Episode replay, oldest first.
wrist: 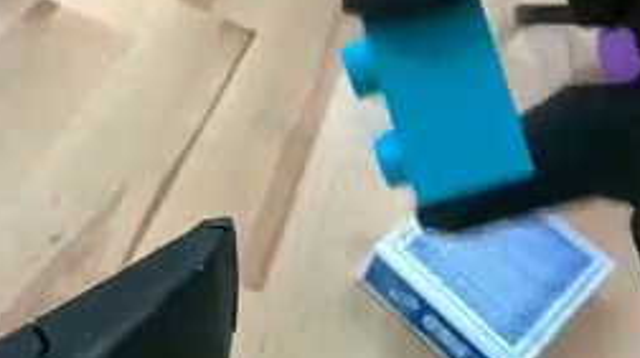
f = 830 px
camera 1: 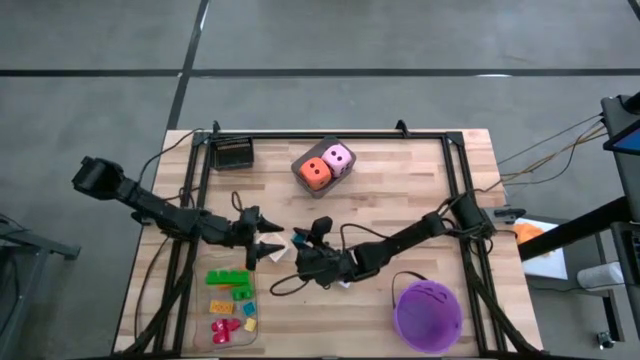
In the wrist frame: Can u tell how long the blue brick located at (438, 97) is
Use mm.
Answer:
28 millimeters.
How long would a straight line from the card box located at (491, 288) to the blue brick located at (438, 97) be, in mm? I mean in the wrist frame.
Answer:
187 millimeters.
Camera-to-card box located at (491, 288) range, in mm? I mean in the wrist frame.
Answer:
297 millimeters.
